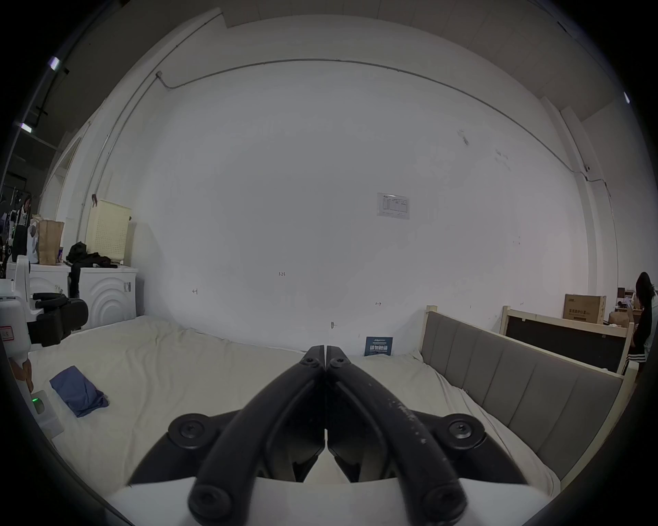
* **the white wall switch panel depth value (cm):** 120.7
